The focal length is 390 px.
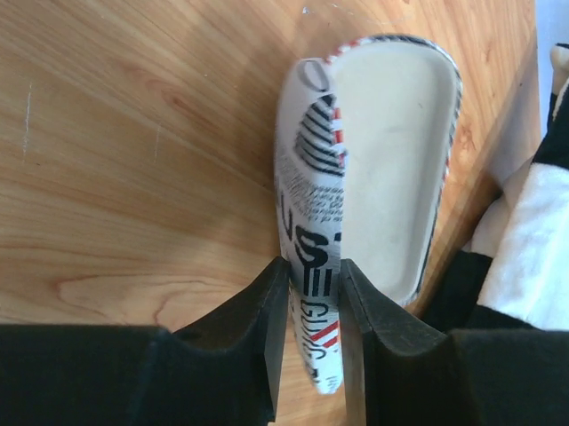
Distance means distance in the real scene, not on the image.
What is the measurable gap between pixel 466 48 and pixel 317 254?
0.23 meters

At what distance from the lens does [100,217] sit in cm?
12.4

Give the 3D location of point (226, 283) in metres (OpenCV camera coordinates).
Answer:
(-0.026, 0.032, 0.175)

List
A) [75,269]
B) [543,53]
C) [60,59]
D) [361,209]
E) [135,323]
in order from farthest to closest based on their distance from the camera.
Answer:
[543,53], [361,209], [135,323], [75,269], [60,59]

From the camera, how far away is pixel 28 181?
10.7 centimetres

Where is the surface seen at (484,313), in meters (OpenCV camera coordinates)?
(0.186, 0.094, 0.340)

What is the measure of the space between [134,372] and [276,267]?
0.320 feet

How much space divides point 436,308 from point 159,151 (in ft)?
1.21

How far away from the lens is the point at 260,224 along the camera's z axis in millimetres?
177

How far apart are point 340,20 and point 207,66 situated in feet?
0.23

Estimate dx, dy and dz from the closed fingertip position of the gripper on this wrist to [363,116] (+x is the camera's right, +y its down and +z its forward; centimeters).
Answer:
(2.1, -6.1, 1.2)

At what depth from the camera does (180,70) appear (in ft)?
0.41

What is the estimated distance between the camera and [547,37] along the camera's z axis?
1.246 feet

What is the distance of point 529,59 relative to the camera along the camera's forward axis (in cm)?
38.6

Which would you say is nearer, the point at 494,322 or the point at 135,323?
the point at 135,323

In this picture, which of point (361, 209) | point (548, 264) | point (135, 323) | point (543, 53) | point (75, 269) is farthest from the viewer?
point (543, 53)

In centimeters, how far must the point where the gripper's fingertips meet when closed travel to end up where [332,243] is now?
2.5

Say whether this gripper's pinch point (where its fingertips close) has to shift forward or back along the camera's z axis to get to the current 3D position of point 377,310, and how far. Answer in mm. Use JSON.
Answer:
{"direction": "back", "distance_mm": 58}

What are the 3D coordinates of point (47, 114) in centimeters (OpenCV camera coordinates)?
(-6.1, -2.6, 10.4)

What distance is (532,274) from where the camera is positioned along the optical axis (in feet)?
1.08

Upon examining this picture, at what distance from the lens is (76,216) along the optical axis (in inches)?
4.67

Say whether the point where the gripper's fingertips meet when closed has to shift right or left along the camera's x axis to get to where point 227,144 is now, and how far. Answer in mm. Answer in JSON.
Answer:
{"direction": "left", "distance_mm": 34}

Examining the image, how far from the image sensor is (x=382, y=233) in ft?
0.67

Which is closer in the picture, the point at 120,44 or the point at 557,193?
the point at 120,44

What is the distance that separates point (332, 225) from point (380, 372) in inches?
2.57

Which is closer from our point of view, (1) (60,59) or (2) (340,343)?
(1) (60,59)

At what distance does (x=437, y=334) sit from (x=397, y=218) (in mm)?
129
